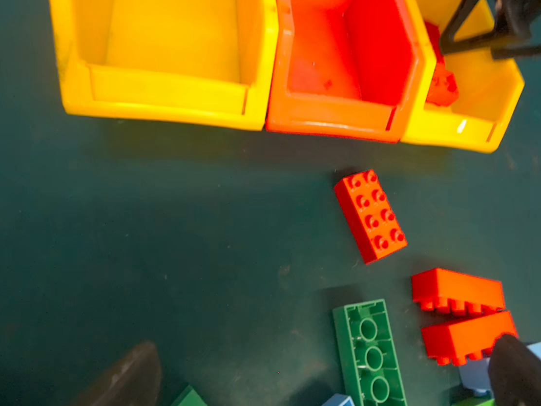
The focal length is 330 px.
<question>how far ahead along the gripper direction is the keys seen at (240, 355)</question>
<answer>No keys in view, so I can't say.</answer>
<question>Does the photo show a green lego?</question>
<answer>yes</answer>
